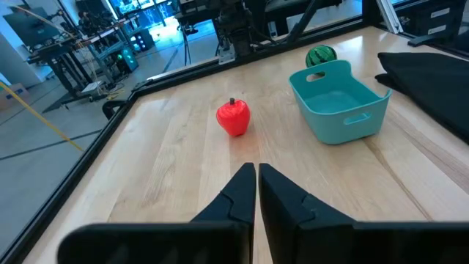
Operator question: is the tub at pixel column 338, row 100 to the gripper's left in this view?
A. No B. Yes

A

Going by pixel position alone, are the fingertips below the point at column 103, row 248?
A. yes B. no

B

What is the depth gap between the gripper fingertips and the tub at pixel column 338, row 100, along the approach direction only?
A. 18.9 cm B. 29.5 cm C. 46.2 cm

B

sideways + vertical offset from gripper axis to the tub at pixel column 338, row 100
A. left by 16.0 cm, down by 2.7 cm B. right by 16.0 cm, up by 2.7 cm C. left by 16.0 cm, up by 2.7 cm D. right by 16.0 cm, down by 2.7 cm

D

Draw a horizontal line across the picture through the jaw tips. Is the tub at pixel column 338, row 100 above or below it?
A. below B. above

B

